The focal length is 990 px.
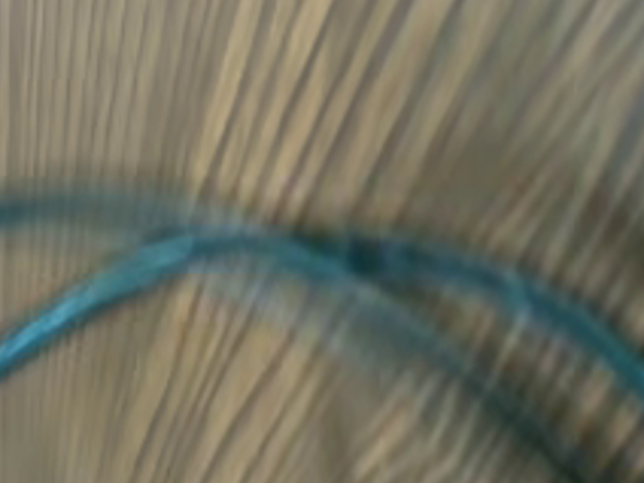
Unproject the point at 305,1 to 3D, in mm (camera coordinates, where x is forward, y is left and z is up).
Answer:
(153, 2, 36)

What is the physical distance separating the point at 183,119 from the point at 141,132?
2.3cm

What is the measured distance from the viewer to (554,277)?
0.12 meters

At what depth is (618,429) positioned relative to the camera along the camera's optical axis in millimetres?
111

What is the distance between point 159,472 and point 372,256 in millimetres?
113

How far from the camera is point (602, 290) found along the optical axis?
4.35 inches

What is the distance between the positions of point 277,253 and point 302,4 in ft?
0.14

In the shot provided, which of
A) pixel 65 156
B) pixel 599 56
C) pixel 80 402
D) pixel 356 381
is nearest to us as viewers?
pixel 599 56

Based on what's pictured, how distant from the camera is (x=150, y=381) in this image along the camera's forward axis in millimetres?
232

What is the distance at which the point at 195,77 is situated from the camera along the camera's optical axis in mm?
188

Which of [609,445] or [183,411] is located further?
[183,411]

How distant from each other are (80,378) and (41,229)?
0.144 ft

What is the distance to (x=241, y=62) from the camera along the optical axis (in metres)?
0.17

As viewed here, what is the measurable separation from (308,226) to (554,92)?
0.06 meters

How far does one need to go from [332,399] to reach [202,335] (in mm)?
48

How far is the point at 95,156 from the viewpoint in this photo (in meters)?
0.24

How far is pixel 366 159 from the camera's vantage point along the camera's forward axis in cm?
14.6

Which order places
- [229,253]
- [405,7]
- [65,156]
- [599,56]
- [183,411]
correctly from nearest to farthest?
1. [599,56]
2. [405,7]
3. [229,253]
4. [183,411]
5. [65,156]

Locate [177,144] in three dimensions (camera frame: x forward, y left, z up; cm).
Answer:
(19.9, 2.8, 1.9)

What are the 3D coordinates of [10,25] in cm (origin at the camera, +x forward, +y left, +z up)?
(27.8, 8.4, 5.8)

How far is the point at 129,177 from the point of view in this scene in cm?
22.3

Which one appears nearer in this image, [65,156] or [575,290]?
[575,290]

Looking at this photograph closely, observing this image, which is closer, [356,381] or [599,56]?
[599,56]
